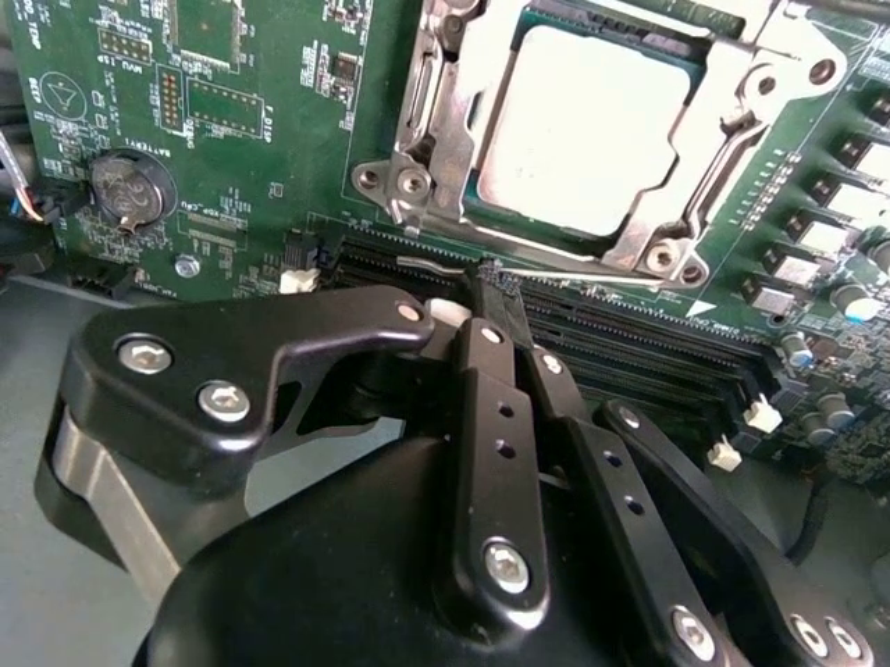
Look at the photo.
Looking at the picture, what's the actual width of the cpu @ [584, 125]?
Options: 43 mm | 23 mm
43 mm
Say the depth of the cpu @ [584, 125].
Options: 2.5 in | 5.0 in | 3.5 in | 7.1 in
5.0 in
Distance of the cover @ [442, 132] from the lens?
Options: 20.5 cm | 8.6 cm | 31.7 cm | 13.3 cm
13.3 cm
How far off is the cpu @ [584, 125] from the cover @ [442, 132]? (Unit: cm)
3.3 cm
